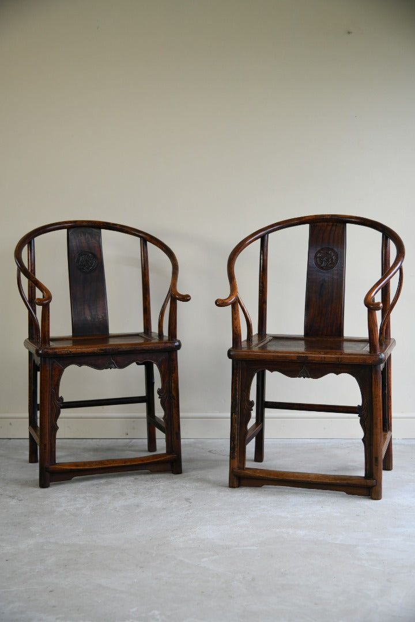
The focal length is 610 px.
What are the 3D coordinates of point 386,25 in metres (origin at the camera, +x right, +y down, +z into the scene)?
(0.78, -1.25, 2.66)

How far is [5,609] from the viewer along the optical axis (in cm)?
129

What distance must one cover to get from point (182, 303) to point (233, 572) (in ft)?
4.93

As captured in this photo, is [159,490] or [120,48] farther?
[120,48]

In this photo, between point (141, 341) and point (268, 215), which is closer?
point (141, 341)

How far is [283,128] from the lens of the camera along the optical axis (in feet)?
8.87

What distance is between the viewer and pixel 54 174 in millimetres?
2736

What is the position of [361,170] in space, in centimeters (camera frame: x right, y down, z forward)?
(68, -62, 269)

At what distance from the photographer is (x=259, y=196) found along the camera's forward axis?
8.92 feet

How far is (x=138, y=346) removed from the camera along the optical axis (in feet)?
6.91

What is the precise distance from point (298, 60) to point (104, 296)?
4.46 ft

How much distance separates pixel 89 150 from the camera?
2732 millimetres

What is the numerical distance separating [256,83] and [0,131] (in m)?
1.17

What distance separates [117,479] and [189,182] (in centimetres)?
133

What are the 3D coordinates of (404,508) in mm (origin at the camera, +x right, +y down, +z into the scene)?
(605, 607, 1861)

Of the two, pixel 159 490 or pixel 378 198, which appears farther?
pixel 378 198

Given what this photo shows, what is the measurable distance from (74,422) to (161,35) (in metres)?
1.79

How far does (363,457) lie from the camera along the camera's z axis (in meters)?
2.42

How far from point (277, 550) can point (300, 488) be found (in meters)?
0.50

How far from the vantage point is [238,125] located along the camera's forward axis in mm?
2717

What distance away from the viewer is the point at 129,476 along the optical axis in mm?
2207
